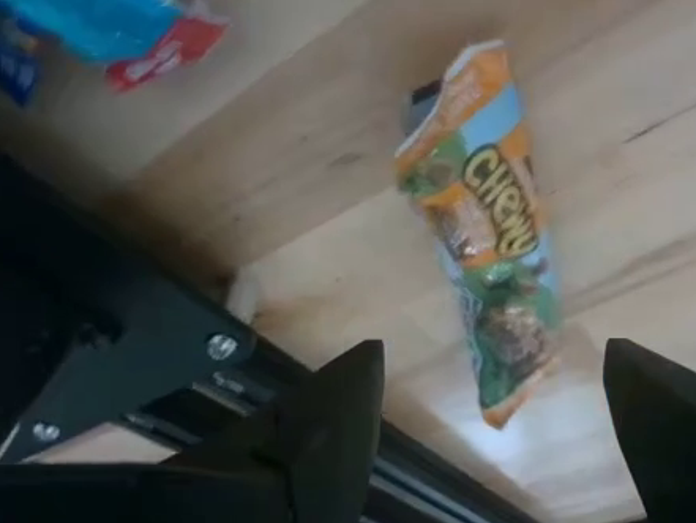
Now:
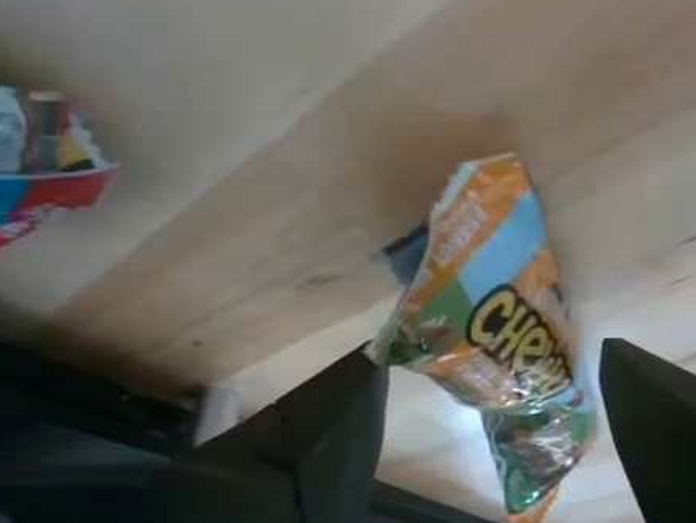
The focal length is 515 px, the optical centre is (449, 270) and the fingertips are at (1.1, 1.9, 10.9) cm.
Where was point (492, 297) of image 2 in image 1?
[482, 151]
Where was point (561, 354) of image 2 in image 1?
[530, 216]
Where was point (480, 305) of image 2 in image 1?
[473, 155]
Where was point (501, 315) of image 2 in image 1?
[487, 167]
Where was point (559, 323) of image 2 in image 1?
[529, 192]
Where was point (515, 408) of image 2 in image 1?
[491, 269]
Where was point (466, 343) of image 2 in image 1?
[461, 183]
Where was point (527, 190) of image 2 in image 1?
[510, 82]
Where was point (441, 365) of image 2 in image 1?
[442, 198]
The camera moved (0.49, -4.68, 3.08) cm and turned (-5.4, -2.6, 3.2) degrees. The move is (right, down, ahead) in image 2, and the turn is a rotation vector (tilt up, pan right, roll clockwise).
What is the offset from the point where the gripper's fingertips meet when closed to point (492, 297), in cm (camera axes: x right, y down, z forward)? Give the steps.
Match in image 1: (482, 151)
Lens distortion: small
Without the rotation = (482, 151) rotated by (5.4, 2.6, -3.2) degrees = (498, 96)
Disparity in y = 96 − 297 = -201 px
Pixels from centre = 96 − 270 = -174 px
Depth = (focal length × move down − pixels from centre × move ahead) ÷ disparity = (515 × (-4.68) − (-174) × 3.08) ÷ (-201) = (-2410.2 − (-535.92)) ÷ (-201) = -1874.28 ÷ (-201) = 9.3 cm
Right of the camera = (x − centre x) × depth ÷ focal length = (492 − 449) × 9.3 ÷ 515 = 0.8 cm
Down from the camera = (y − centre y) × depth ÷ focal length = (297 − 270) × 9.3 ÷ 515 = 0.5 cm
From the fingertips = (right, down, depth) − fingertips = (0.8, 0.5, 9.3) − (1.1, 1.9, 10.9) = (-0.3, -1.4, -1.6) cm
Is that point where the fingertips would close? no
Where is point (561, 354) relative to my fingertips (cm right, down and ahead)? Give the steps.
Match in image 1: (530, 216)
Lens distortion: small
Without the rotation = (530, 216) rotated by (5.4, 2.6, -3.2) degrees = (551, 160)
Disparity in y = 160 − 354 = -194 px
Pixels from centre = 160 − 270 = -110 px
Depth = (focal length × move down − pixels from centre × move ahead) ÷ disparity = (515 × (-4.68) − (-110) × 3.08) ÷ (-194) = (-2410.2 − (-338.8)) ÷ (-194) = -2071.4 ÷ (-194) = 10.7 cm
Right of the camera = (x − centre x) × depth ÷ focal length = (561 − 449) × 10.7 ÷ 515 = 2.3 cm
Down from the camera = (y − centre y) × depth ÷ focal length = (354 − 270) × 10.7 ÷ 515 = 1.7 cm
From the fingertips = (right, down, depth) − fingertips = (2.3, 1.7, 10.7) − (1.1, 1.9, 10.9) = (1.2, -0.2, -0.2) cm
Is that point where the fingertips would close? yes
